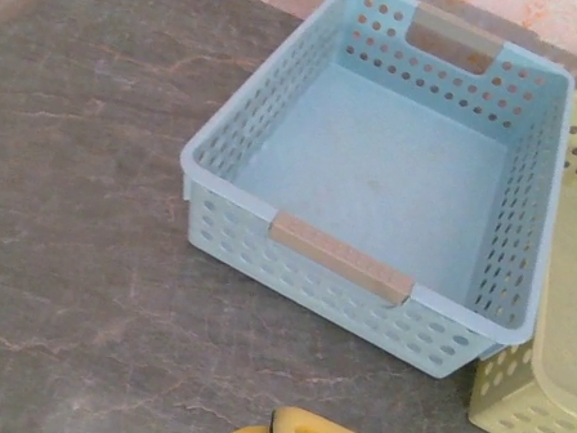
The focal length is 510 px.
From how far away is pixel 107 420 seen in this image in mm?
262

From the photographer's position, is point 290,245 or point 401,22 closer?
point 290,245

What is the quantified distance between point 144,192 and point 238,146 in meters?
0.076

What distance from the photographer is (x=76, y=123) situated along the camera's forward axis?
0.388 meters

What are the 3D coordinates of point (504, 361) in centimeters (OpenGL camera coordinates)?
(12.6, -8.5, -29.5)

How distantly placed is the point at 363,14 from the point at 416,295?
0.308 metres

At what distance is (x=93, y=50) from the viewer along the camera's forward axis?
444 mm

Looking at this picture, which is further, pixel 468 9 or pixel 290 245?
pixel 468 9

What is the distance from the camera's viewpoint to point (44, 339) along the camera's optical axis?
281 mm

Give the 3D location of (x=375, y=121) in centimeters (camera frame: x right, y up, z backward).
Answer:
(7.8, 8.5, -47.0)

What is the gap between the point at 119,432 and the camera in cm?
26.0

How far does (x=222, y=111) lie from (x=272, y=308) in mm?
129

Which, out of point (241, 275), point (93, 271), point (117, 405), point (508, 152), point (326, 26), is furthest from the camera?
point (508, 152)

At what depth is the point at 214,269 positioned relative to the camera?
33.7 centimetres

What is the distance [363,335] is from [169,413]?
0.424 ft

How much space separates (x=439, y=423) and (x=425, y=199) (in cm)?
18.3

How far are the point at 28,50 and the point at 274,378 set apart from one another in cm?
34.1

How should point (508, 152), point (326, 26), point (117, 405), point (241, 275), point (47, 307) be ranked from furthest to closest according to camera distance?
point (508, 152), point (326, 26), point (241, 275), point (47, 307), point (117, 405)

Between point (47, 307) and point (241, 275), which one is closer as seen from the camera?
point (47, 307)

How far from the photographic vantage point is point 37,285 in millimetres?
300

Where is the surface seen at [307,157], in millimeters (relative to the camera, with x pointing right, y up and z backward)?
(15, 47, -420)

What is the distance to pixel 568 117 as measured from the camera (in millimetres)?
395

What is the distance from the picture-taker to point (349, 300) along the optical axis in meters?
0.301
